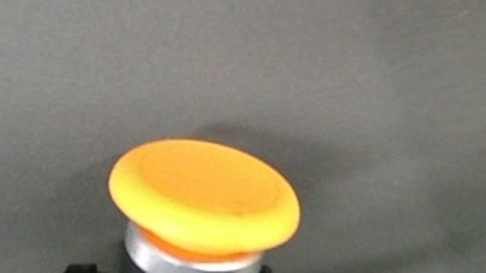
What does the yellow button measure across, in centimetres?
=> approx. 4.1 centimeters
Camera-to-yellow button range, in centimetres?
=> approx. 13.5 centimeters
